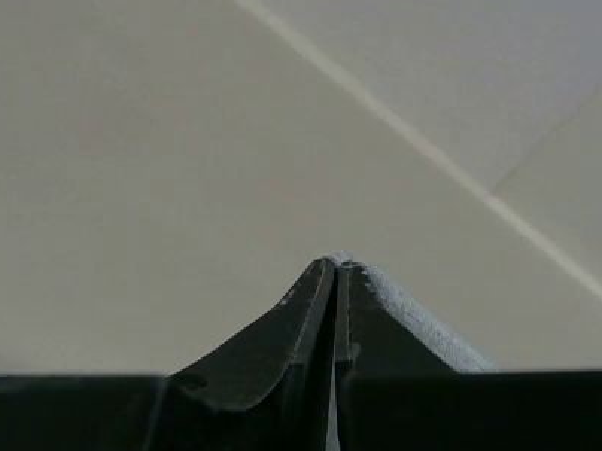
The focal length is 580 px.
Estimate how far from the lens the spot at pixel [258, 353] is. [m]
0.087
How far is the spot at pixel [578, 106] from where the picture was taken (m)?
0.609
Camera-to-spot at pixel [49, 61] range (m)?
0.552
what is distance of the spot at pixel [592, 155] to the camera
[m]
0.636
